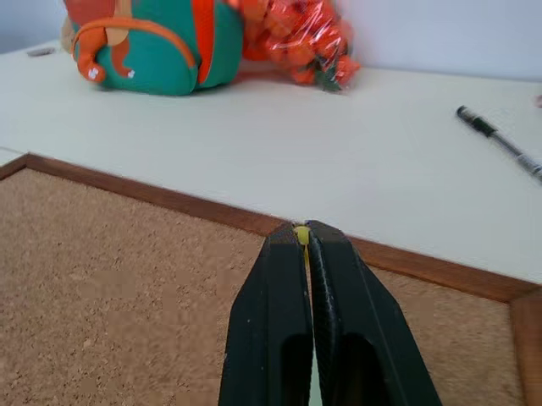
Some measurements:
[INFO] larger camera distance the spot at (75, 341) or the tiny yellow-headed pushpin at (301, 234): The spot at (75, 341).
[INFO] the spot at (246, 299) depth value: 68 millimeters.
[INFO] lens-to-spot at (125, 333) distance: 154 millimeters.
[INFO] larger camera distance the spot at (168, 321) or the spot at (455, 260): The spot at (455, 260).
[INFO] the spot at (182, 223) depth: 215 millimeters.
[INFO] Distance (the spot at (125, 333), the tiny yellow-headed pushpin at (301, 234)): 112 millimeters.
